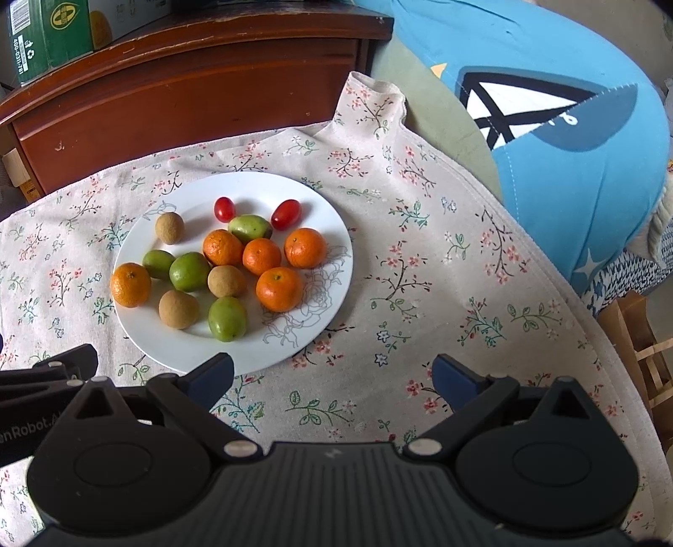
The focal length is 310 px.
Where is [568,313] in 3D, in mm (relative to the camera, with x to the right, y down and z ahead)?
(152, 20, 159)

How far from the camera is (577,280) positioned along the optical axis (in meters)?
0.160

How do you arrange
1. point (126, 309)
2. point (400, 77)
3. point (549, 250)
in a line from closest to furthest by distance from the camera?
point (549, 250), point (126, 309), point (400, 77)

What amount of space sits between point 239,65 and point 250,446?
345mm

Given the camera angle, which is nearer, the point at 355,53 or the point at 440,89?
the point at 440,89

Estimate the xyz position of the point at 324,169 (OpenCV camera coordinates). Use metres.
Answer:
(-0.008, -0.126, 0.332)

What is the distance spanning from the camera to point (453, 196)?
23.4 centimetres

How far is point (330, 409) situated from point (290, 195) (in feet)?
0.637

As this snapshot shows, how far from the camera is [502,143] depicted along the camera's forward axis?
17.2 centimetres

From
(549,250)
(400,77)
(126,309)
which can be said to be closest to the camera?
(549,250)

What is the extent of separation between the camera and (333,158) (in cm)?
33.8

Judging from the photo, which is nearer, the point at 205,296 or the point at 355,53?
the point at 205,296

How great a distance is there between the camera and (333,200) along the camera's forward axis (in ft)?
0.961

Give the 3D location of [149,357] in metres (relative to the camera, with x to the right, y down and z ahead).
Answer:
(-0.136, 0.056, 0.201)

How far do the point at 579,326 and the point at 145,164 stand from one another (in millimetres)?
450

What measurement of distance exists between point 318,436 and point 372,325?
89 millimetres

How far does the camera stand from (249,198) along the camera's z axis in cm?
28.7

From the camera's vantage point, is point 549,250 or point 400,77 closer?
point 549,250

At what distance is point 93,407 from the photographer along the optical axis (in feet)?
0.208

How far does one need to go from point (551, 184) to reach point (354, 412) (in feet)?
0.624

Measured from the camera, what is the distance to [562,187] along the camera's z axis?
5.51 inches

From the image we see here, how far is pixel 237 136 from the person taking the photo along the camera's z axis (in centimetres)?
34.0

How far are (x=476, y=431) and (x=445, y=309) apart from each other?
0.188 meters
